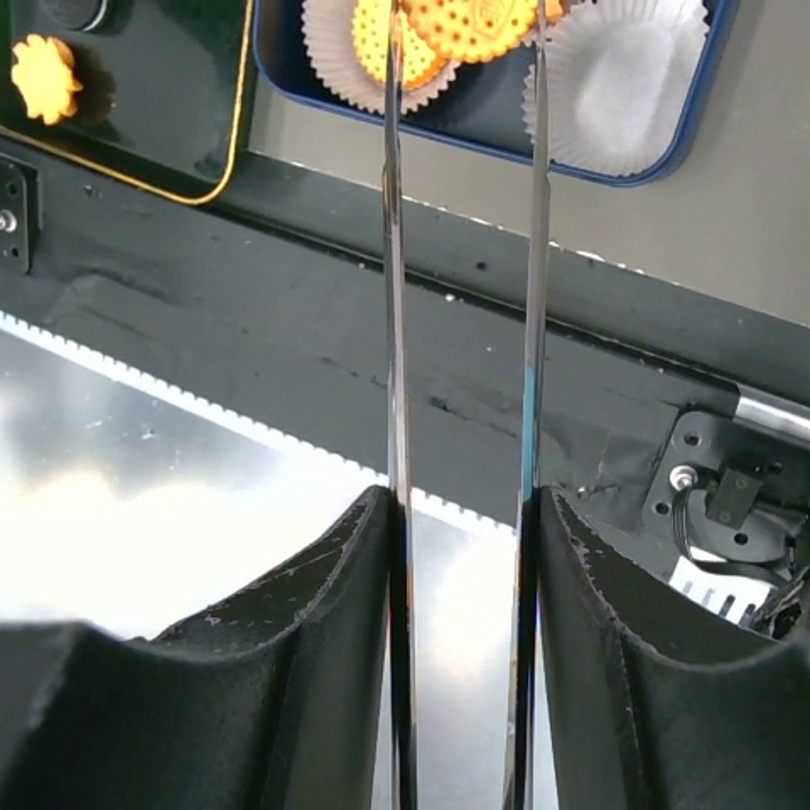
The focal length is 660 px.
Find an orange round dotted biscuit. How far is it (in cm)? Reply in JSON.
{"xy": [463, 29], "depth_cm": 20.7}
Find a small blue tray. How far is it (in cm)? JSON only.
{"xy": [475, 113], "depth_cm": 31.0}
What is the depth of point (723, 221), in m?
0.290
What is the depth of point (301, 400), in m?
0.392
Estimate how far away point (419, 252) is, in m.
0.362
